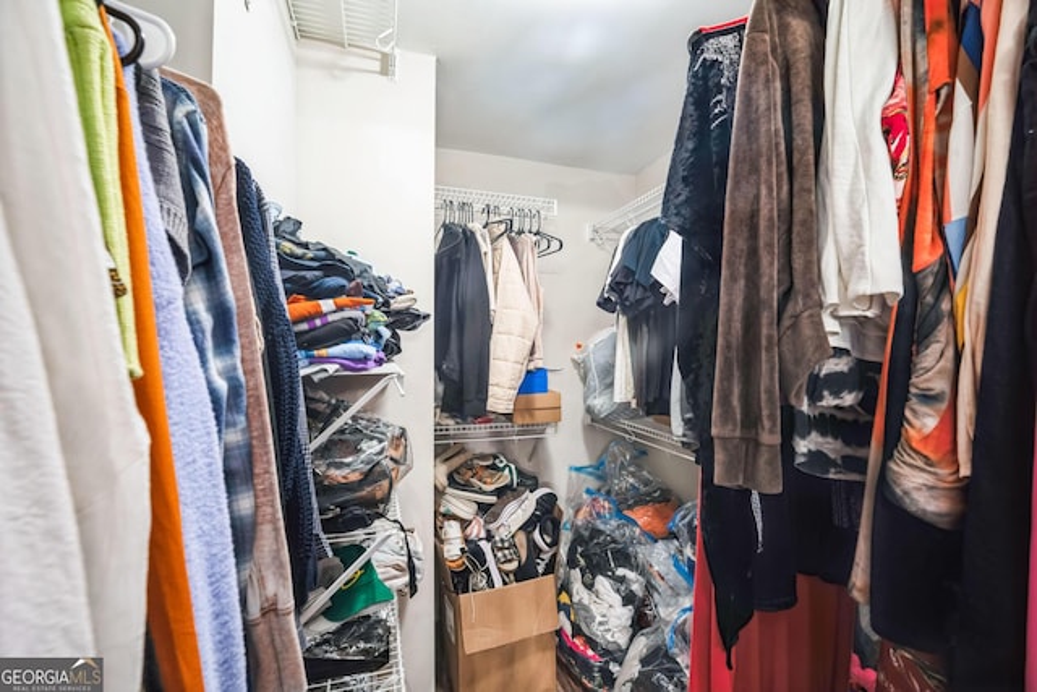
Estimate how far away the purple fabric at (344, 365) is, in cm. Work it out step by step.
Opposite edges: (304, 364), (383, 364)
Physical size across the line of sight ≈ 16.5 cm
Size in pixels = 383 - 304 = 79 px
Focal length ≈ 390 px
Distance = focal length · physical size / size in pixels = 390 · 16.5 / 79 = 81.5 cm
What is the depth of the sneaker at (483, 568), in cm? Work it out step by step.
Opposite edges: (483, 539), (483, 590)
Physical size across the line of sight ≈ 19.0 cm
Size in pixels = 590 - 539 = 51 px
Distance = focal length · physical size / size in pixels = 390 · 19.0 / 51 = 145.3 cm
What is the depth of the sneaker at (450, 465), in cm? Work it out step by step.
Opposite edges: (467, 448), (435, 489)
Physical size across the line of sight ≈ 22.8 cm
Size in pixels = √((467 - 435)² + (489 - 448)²) = 52 px
Distance = focal length · physical size / size in pixels = 390 · 22.8 / 52 = 171.0 cm
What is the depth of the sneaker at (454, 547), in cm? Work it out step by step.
Opposite edges: (450, 518), (455, 570)
Physical size across the line of sight ≈ 19.1 cm
Size in pixels = √((455 - 450)² + (570 - 518)²) = 52 px
Distance = focal length · physical size / size in pixels = 390 · 19.1 / 52 = 143.3 cm
